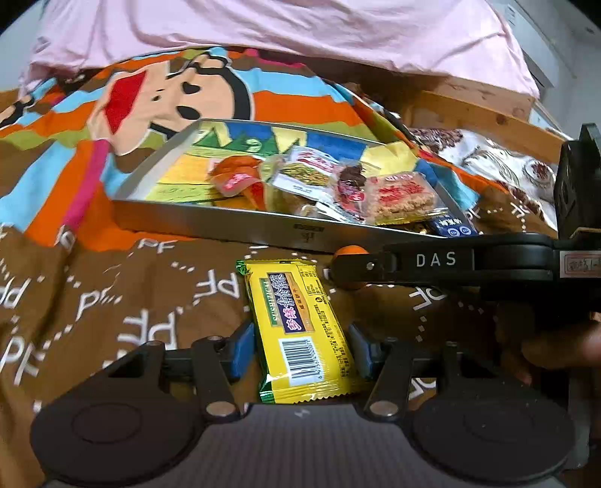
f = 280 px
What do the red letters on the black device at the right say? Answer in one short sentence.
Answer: The letters are white, not red, and they say "DAS".
From where this photo was taken, how far away is the point at (328, 62), in centimeters?
Answer: The range from the camera to the point at (328, 62) is 58.8 cm.
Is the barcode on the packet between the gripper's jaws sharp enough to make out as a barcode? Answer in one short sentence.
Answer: Yes, its black and white stripes are clear enough to recognise.
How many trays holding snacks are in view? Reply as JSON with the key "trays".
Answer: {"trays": 1}
